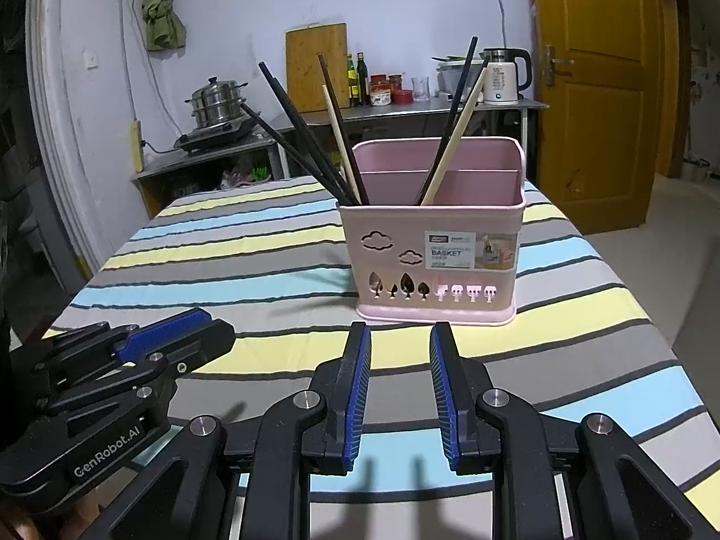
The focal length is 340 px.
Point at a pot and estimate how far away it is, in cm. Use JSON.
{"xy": [218, 103], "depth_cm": 126.8}
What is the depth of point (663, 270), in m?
1.365
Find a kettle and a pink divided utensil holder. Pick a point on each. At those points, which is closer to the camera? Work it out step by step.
Kettle: at (500, 90), depth ≈ 122.3 cm
Pink divided utensil holder: at (444, 261), depth ≈ 26.7 cm
Compare the depths: 26.7 < 122.3
Answer: pink divided utensil holder
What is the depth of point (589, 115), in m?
1.379
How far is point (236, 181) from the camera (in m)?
1.330
